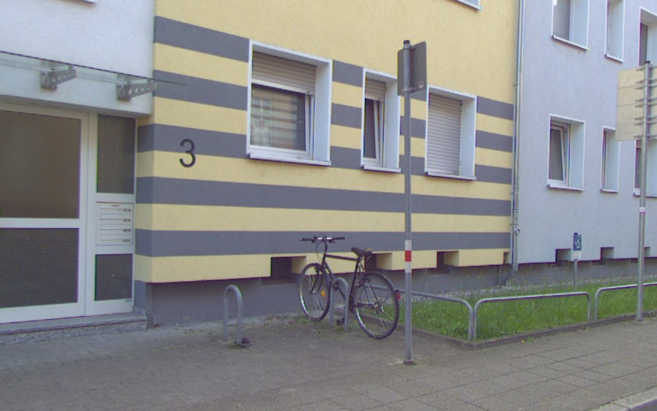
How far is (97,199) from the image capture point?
6.62m

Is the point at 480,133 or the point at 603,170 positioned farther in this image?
the point at 603,170

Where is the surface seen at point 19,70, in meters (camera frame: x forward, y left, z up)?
(5.81, 2.90, 1.22)

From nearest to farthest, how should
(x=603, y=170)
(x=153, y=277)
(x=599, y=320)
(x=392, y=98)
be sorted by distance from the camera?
(x=153, y=277), (x=599, y=320), (x=392, y=98), (x=603, y=170)

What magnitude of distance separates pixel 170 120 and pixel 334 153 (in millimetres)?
2342

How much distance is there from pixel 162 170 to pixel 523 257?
7.12m

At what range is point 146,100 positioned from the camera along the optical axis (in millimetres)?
6595

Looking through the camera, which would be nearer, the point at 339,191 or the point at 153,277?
the point at 153,277

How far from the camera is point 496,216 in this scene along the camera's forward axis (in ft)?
34.7

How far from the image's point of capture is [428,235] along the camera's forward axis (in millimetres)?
9410

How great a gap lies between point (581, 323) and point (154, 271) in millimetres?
5221

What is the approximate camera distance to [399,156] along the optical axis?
9023 millimetres

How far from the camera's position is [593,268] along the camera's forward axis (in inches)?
504

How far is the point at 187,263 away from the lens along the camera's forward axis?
6.82m

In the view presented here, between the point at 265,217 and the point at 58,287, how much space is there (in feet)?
8.01

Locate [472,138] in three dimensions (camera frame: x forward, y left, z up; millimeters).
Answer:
(10216, -2442, 1081)

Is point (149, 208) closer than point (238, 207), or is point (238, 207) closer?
point (149, 208)

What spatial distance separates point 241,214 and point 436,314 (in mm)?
2655

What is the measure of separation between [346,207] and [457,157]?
9.48 feet

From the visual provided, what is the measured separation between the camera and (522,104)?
1088 centimetres

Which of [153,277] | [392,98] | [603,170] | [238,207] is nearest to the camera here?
[153,277]

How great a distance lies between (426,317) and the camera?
737 centimetres

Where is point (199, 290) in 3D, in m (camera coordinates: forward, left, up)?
(7.11, 1.50, -0.96)
